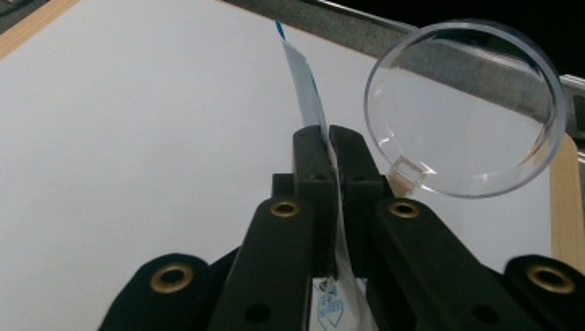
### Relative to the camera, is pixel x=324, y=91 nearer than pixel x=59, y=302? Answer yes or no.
no

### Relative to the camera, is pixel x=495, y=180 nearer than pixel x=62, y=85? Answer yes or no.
yes

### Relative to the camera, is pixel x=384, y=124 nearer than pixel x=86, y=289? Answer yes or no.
yes

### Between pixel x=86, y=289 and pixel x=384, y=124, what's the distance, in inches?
8.4 inches

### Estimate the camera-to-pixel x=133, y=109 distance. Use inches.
12.2 inches

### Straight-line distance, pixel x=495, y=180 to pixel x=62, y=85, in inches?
13.5 inches

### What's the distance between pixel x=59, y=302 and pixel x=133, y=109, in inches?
6.3 inches

